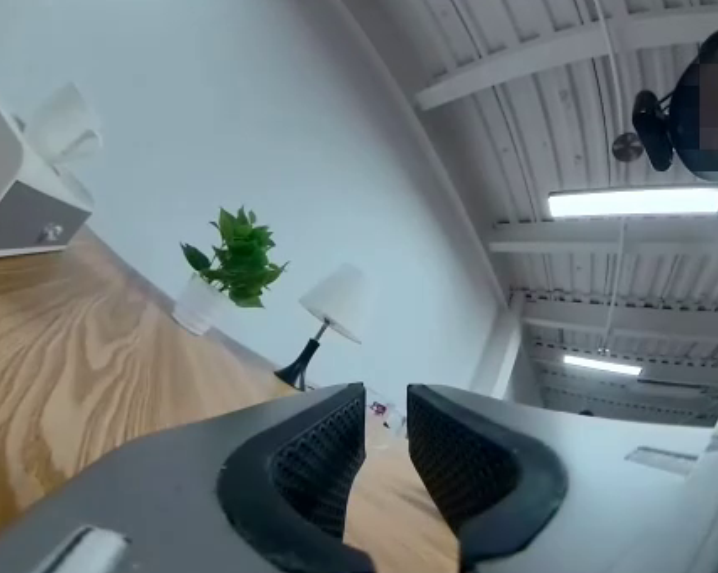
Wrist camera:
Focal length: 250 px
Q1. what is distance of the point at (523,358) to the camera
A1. 3.44 m

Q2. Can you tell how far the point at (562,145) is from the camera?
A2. 1.46 m

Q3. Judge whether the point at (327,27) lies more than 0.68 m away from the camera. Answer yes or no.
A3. yes

